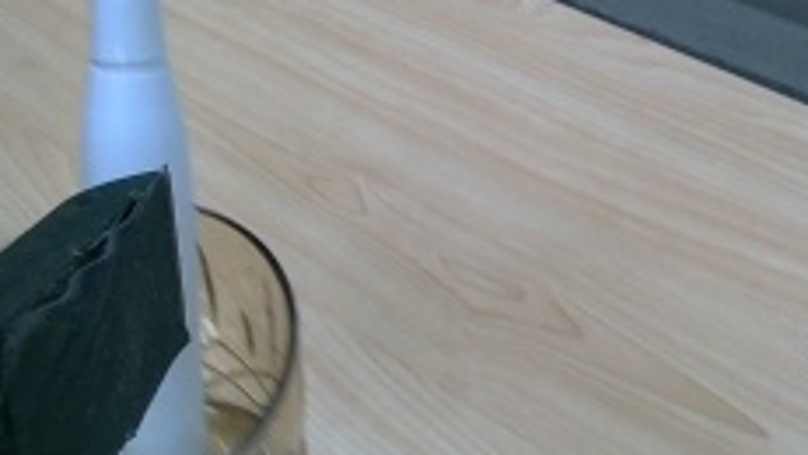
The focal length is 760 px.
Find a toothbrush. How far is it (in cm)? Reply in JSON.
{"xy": [134, 141], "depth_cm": 15.9}
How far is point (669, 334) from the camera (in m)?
0.29
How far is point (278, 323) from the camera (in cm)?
18.2
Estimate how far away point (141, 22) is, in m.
0.16
